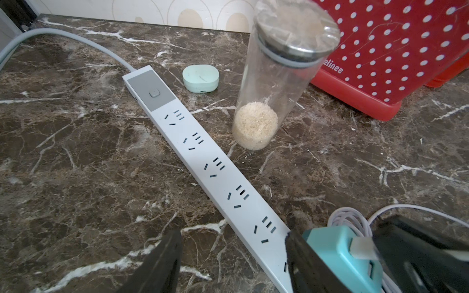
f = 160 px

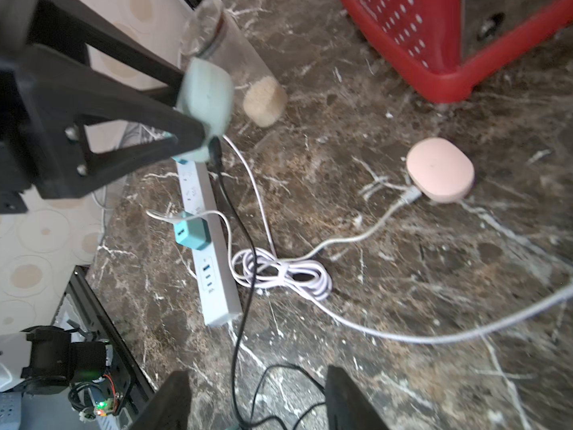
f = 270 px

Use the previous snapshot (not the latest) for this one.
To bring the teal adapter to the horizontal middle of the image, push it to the left.
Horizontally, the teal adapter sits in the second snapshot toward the left.
